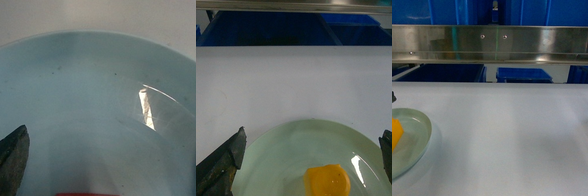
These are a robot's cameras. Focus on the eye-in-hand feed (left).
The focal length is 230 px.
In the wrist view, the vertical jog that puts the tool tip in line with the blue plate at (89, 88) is 0.6cm up.
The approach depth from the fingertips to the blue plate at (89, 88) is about 2.8cm.
